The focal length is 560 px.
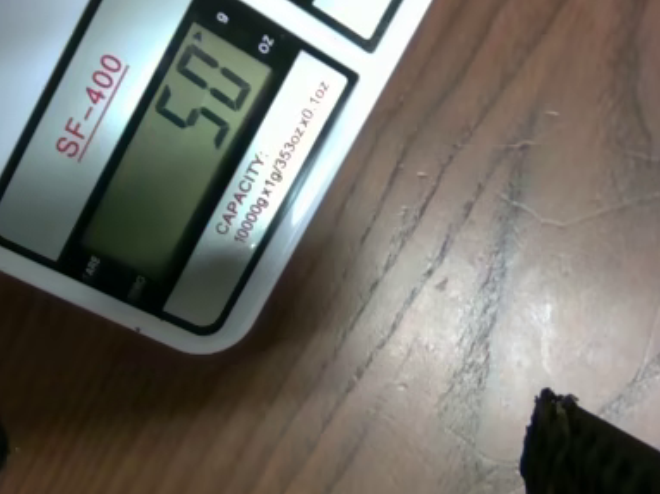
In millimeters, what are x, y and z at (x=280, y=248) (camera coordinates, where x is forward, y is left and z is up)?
(130, 12, 0)

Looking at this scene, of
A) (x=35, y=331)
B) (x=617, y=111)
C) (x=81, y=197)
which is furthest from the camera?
(x=617, y=111)

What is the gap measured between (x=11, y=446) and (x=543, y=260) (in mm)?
151

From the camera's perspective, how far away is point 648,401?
0.172 metres

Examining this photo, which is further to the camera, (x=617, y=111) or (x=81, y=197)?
(x=617, y=111)

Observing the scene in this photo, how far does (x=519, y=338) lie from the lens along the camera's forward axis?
161 mm

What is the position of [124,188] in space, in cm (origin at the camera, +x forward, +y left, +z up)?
(11.7, 4.4, 1.3)

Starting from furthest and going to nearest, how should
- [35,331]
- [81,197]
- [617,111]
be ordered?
[617,111] → [35,331] → [81,197]

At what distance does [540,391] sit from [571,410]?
7.5cm

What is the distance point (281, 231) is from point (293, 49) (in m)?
0.041

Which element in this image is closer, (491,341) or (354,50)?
(354,50)

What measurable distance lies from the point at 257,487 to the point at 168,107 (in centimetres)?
10.4

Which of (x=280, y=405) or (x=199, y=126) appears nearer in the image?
(x=199, y=126)

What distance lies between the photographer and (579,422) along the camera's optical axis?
0.091 m

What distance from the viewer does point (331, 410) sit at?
15.4 centimetres

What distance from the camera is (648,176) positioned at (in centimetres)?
16.2

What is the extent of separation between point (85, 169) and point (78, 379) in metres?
0.059

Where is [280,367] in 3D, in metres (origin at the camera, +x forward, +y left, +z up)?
(0.149, 0.014, -0.032)

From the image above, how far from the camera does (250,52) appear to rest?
0.389ft

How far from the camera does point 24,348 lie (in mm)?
136

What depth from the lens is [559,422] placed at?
0.095 meters

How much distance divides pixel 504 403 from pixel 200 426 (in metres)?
0.084

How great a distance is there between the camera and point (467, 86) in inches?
5.82
